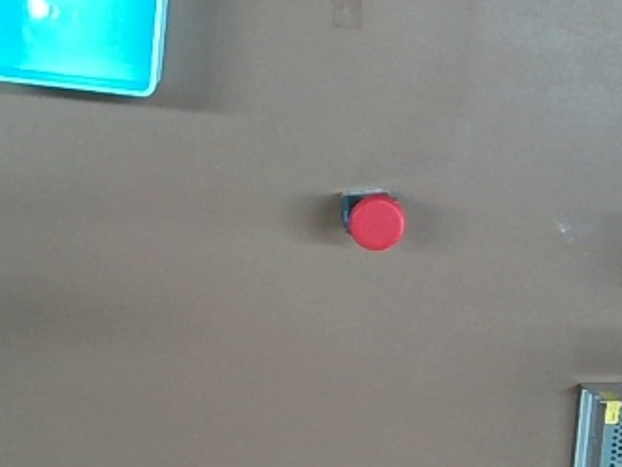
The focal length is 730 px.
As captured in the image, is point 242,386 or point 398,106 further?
point 242,386

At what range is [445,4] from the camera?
1.821 ft

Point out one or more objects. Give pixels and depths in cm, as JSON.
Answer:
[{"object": "red button", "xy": [374, 221], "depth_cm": 51.4}, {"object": "cyan box", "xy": [53, 27], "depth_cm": 54.3}]

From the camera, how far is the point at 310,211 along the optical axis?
58.1 centimetres

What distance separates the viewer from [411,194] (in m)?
0.583

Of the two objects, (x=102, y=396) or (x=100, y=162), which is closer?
(x=100, y=162)

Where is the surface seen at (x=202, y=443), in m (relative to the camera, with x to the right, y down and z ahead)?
(-0.092, 0.177, 0.614)

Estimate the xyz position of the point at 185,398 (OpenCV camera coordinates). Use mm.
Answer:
(-105, 137, 606)

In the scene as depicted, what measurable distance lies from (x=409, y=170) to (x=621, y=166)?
170 millimetres

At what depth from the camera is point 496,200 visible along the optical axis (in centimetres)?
58.8

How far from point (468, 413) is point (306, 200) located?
0.229m

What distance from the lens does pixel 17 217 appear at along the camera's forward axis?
1.864 feet

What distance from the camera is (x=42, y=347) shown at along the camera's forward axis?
0.590 metres

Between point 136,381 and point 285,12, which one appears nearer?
point 285,12

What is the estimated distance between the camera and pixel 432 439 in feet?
2.056

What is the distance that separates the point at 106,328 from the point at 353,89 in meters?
0.275

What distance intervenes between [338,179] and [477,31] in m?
0.156

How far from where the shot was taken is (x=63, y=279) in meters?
0.580
